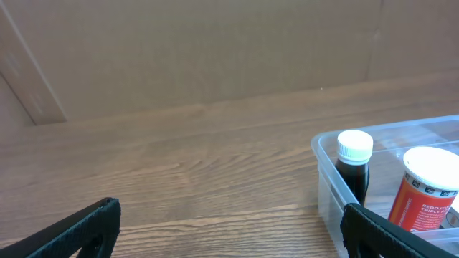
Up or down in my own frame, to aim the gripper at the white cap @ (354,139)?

Down

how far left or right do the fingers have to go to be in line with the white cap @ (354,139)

114mm right

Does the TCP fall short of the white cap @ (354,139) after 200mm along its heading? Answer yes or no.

No

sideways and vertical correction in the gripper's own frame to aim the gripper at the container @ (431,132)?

223mm right; 43mm down

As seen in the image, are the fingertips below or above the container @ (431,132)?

Below

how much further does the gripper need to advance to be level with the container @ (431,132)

Around 158mm

